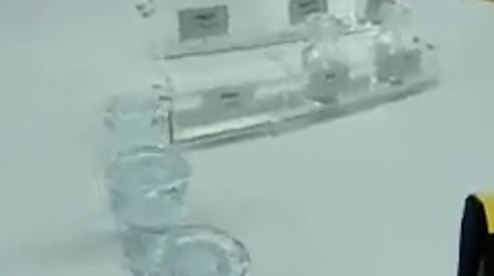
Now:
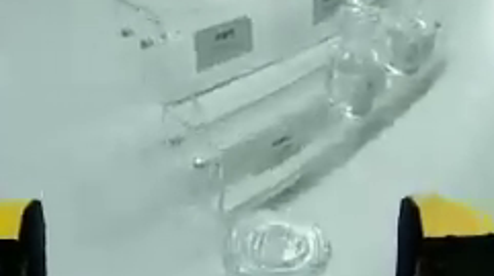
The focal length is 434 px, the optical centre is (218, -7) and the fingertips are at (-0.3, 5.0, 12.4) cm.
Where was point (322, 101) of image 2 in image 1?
[287, 87]
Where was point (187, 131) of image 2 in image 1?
[169, 94]
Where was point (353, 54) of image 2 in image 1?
[320, 52]
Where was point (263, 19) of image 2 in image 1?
[242, 14]
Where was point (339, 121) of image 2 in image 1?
[298, 105]
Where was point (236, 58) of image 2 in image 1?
[214, 37]
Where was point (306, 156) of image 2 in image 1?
[257, 121]
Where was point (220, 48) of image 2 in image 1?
[200, 27]
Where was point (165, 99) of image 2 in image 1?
[158, 58]
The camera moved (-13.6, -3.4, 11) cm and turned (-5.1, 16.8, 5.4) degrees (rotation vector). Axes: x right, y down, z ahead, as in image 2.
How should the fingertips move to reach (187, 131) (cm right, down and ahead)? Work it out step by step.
In image 1: (169, 94)
Lens distortion: small
Without the rotation = (169, 94) rotated by (5.1, -16.8, -5.4) degrees = (43, 71)
Parallax in x = 43 − 187 = -144 px
Pixels from centre = 43 − 218 = -175 px
Depth = (focal length × move right − pixels from centre × move ahead) / parallax = (434 × (-13.6) − (-175) × 11) / (-144) = (-5902.4 − (-1925)) / (-144) = -3977.4 / (-144) = 27.6 cm
Right of the camera ≈ -2.1 cm
Down from the camera ≈ 9.2 cm
From the fingertips = (right, down, depth) − fingertips = (-2.1, 9.2, 27.6) − (-0.3, 5.0, 12.4) = (-1.8, 4.2, 15.2) cm
Between the fingers? no
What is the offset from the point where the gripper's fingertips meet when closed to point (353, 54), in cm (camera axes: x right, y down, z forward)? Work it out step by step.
In image 1: (320, 52)
Lens distortion: small
Without the rotation = (320, 52) rotated by (5.1, -16.8, -5.4) degrees = (194, 8)
Parallax in x = 194 − 353 = -159 px
Pixels from centre = 194 − 218 = -24 px
Depth = (focal length × move right − pixels from centre × move ahead) / parallax = (434 × (-13.6) − (-24) × 11) / (-159) = (-5902.4 − (-264)) / (-159) = -5638.4 / (-159) = 35.5 cm
Right of the camera ≈ 11.5 cm
Down from the camera ≈ 5.2 cm
From the fingertips = (right, down, depth) − fingertips = (11.5, 5.2, 35.5) − (-0.3, 5.0, 12.4) = (11.8, 0.2, 23.1) cm
Between the fingers? no
